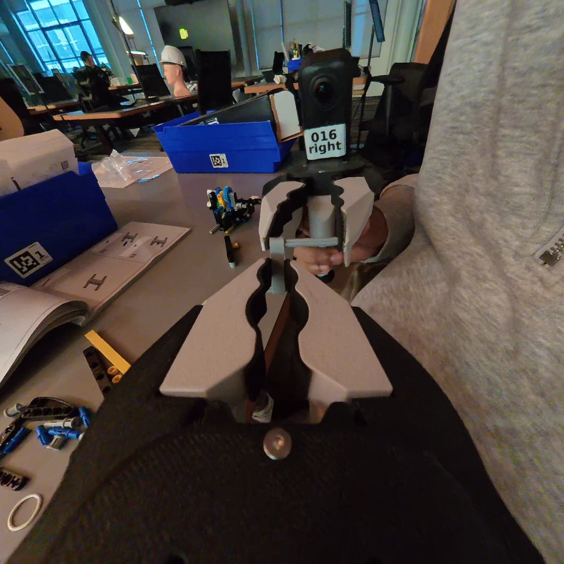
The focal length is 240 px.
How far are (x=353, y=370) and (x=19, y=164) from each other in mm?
411

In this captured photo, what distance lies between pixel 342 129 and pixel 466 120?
9.8cm

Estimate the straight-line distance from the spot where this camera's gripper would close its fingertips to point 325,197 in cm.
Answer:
11.1

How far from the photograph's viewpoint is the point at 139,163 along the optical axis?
2.300 ft

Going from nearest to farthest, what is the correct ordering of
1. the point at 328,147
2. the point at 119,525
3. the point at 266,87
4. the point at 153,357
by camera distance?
the point at 119,525 < the point at 153,357 < the point at 328,147 < the point at 266,87

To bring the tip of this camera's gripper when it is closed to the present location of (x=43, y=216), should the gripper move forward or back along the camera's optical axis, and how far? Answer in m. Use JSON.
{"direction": "forward", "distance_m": 0.150}

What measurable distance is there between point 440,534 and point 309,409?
0.145 metres

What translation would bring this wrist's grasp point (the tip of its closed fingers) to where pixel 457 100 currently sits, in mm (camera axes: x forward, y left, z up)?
(4, -116, 106)

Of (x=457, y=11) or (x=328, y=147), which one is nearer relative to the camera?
(x=457, y=11)

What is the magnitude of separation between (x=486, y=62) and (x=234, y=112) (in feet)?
1.666

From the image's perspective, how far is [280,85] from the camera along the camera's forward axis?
4.879 feet

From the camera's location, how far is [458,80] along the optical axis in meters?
0.154

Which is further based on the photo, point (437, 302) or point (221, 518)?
point (437, 302)

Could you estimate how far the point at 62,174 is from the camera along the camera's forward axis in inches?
12.36

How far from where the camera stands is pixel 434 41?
1972mm

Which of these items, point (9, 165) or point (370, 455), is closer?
point (370, 455)

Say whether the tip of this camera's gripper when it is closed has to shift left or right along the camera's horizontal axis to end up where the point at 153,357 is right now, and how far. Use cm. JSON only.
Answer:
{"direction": "left", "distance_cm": 4.0}

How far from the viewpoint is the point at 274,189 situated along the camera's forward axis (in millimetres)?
192

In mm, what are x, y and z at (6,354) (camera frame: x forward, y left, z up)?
(204, 238, -62)

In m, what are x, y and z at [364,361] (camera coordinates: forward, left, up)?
(0.072, -0.025, -0.024)

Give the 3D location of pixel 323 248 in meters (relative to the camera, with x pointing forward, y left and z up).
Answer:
(0.243, -0.043, 0.035)

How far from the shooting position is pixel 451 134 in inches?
6.54

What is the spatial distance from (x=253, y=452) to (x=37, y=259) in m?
0.409

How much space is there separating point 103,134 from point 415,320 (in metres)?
2.974

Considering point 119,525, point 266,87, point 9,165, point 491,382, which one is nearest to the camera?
point 119,525

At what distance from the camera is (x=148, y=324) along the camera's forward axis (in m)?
0.245

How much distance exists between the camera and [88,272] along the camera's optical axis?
314 millimetres
